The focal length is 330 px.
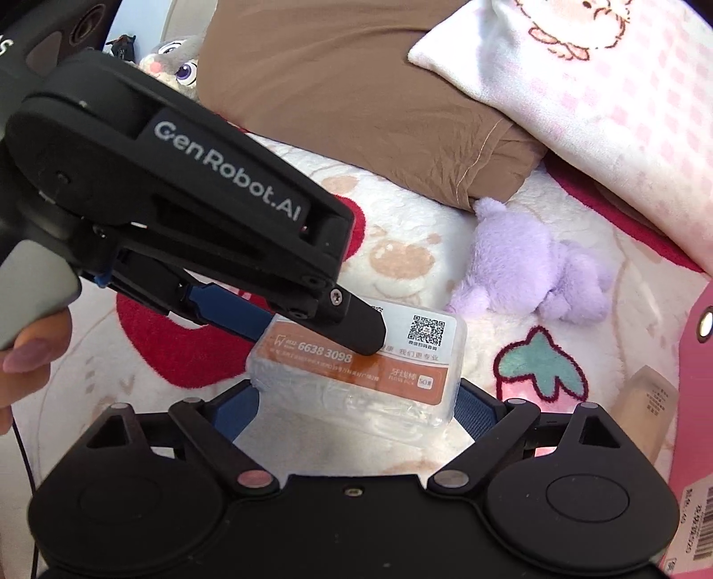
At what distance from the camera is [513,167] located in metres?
0.24

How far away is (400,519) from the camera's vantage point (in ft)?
0.16

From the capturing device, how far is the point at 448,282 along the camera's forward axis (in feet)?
0.69

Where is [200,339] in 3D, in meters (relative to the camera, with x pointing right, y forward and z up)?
(-0.102, 0.206, -0.021)

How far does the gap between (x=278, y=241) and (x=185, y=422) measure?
5.6cm

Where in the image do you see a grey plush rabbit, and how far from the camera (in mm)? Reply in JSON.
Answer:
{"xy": [174, 58], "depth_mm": 455}

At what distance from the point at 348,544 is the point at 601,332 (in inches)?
8.01

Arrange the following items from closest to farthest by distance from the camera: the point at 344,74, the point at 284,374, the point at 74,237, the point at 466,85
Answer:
the point at 74,237 < the point at 284,374 < the point at 466,85 < the point at 344,74

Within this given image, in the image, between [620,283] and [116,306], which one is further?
[116,306]

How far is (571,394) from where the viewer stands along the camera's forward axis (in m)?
0.15

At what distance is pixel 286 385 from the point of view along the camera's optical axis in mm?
119

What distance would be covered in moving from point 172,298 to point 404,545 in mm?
125

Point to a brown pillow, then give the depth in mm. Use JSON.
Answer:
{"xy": [357, 103], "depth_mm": 275}

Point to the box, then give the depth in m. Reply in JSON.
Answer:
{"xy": [379, 379], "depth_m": 0.114}

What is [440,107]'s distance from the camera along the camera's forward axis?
23.5cm

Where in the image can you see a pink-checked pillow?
(601, 89)

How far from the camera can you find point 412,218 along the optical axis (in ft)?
0.84

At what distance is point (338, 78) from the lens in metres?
0.28

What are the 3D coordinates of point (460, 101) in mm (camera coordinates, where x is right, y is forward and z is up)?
(90, 227, 173)

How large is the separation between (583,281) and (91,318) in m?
0.37

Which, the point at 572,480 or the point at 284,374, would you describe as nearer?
the point at 572,480
